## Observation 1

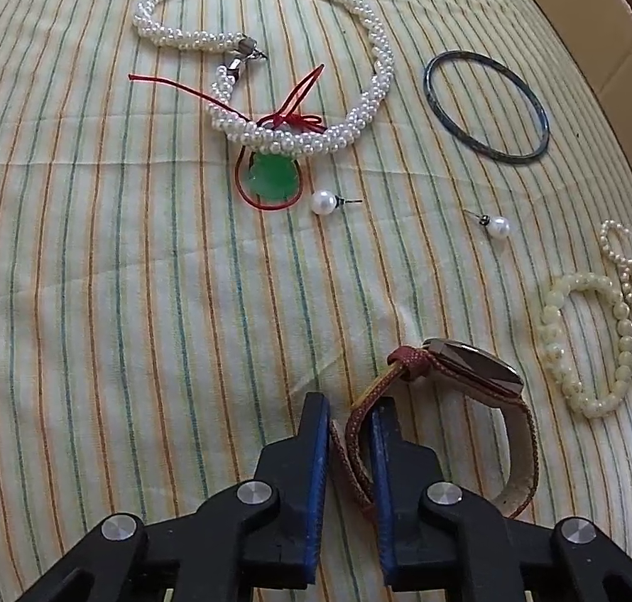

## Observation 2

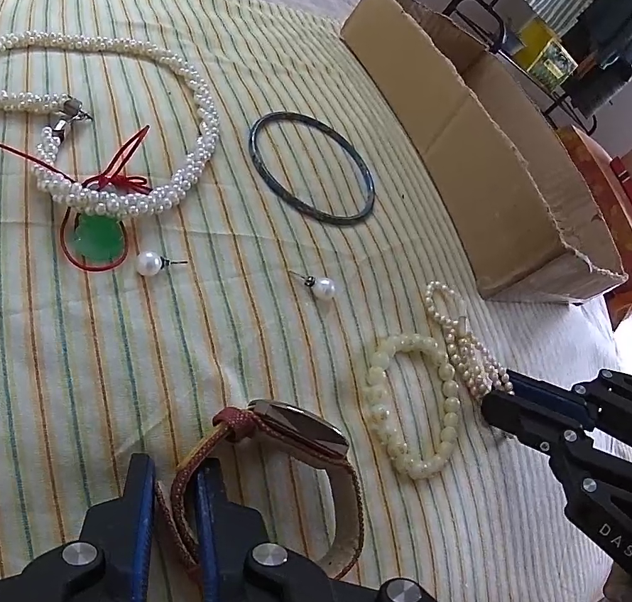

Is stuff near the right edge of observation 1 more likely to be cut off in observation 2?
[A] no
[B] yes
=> [A] no
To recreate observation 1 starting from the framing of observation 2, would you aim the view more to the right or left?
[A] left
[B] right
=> [A] left
